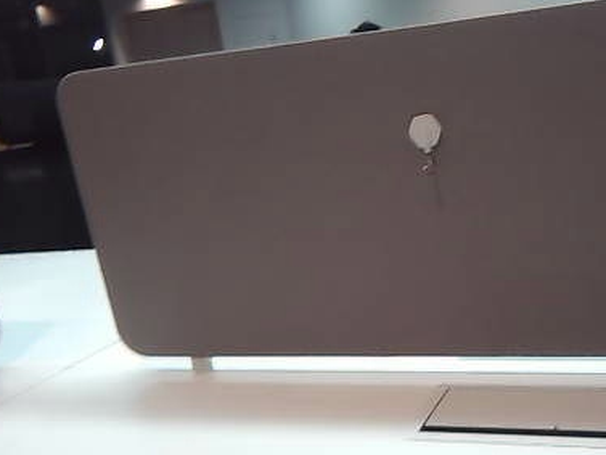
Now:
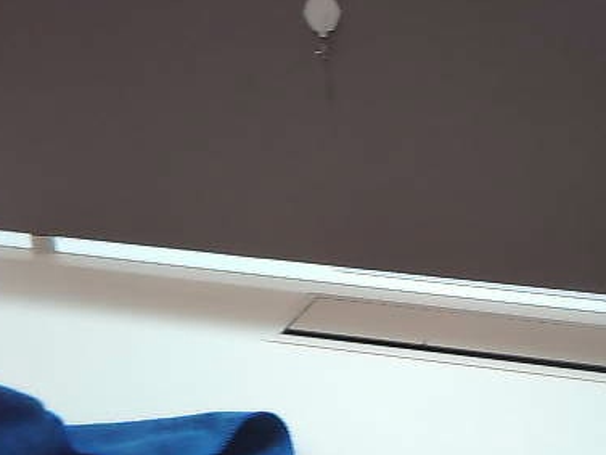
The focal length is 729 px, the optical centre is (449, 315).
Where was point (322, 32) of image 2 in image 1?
[426, 149]
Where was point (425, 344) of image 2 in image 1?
[557, 429]
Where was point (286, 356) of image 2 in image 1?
[429, 454]
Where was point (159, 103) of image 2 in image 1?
[291, 230]
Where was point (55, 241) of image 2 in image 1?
[213, 361]
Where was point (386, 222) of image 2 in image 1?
[505, 311]
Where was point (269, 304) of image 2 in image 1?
[405, 401]
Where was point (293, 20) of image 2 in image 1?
[399, 141]
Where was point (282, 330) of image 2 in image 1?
[420, 427]
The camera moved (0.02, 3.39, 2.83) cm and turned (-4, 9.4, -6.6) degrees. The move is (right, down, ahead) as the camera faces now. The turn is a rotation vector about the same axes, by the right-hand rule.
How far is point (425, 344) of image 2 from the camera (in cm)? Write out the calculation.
Match in image 1: (557, 429)
Lens distortion: small
With the camera's turn undone = (557, 429) rotated by (4, -9.4, 6.6) degrees = (426, 381)
Parallax in y = 381 - 344 = 37 px
Pixels from centre = 381 - 315 = 66 px
Depth = (focal length × move down - pixels from centre × move ahead) / parallax = (729 × 3.39 - 66 × 2.83) / 37 = (2471.31 - 186.78) / 37 = 2284.53 / 37 = 61.7 cm
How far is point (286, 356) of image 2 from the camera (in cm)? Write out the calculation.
Match in image 1: (429, 454)
Lens distortion: small
With the camera's turn undone = (429, 454) rotated by (4, -9.4, 6.6) degrees = (296, 394)
Parallax in y = 394 - 356 = 38 px
Pixels from centre = 394 - 315 = 79 px
Depth = (focal length × move down - pixels from centre × move ahead) / parallax = (729 × 3.39 - 79 × 2.83) / 38 = (2471.31 - 223.57) / 38 = 2247.74 / 38 = 59.2 cm
